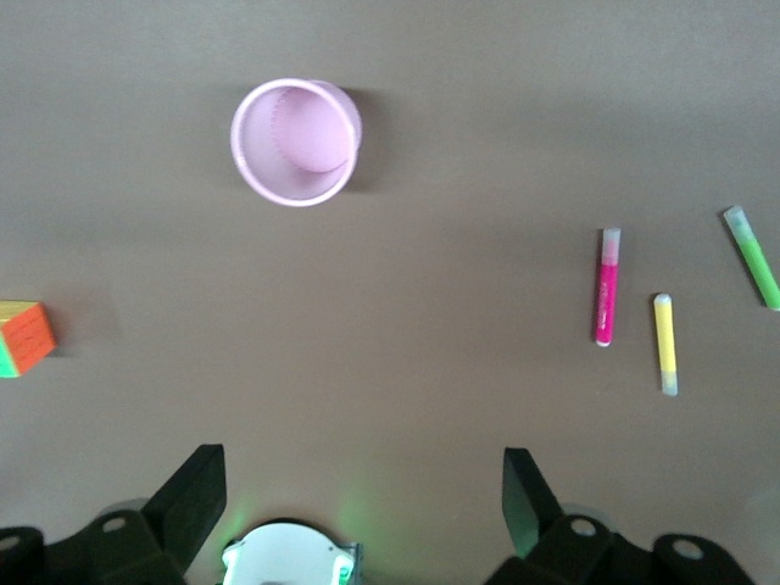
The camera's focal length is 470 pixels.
Taking rightward in the camera view as positive, is the sideways position of the pink cup minus that of the gripper positive or negative?
negative
If the gripper's lateral error is its position minus the pink cup's, with leftward positive in the camera view, is that error positive or negative?
negative
